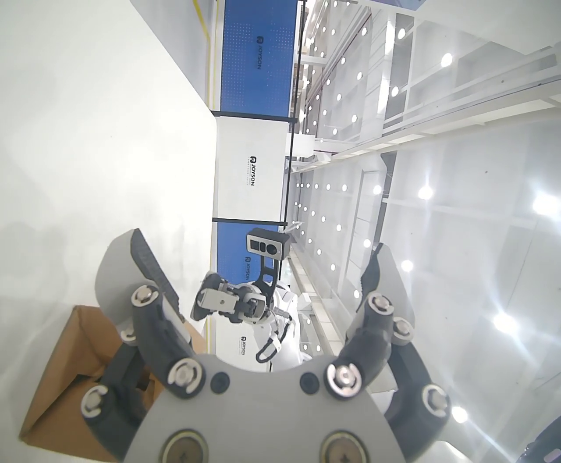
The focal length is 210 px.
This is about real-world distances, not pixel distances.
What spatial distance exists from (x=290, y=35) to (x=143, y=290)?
3487mm

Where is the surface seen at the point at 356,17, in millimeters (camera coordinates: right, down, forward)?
(2097, -5143, 4561)

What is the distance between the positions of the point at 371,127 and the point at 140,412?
6.092m

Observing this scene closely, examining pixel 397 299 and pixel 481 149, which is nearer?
pixel 397 299

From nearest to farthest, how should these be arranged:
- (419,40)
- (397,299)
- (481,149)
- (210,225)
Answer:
(397,299), (210,225), (481,149), (419,40)

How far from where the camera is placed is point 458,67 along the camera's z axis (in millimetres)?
3318

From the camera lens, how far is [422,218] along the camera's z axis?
4364 mm

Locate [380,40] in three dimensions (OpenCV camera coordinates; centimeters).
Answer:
(246.2, -427.7, 427.1)

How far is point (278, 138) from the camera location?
2.769 meters

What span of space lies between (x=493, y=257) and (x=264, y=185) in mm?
4060

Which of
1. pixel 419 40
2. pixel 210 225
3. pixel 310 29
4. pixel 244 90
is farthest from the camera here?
pixel 310 29

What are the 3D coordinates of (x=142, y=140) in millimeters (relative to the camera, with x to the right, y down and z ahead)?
(-129, -97, 209)

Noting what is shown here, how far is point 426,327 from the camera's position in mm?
4282

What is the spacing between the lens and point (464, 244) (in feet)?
12.066

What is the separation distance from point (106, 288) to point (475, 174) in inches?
203.50

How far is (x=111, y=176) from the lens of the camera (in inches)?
6.66

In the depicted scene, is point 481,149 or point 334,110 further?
point 334,110

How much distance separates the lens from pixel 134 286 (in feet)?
0.291

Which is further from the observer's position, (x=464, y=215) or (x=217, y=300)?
(x=464, y=215)

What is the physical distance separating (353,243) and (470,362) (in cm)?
359.3

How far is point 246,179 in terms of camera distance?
288.1cm

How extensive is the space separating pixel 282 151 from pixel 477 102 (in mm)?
3484

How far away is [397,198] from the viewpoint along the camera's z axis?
490.2cm
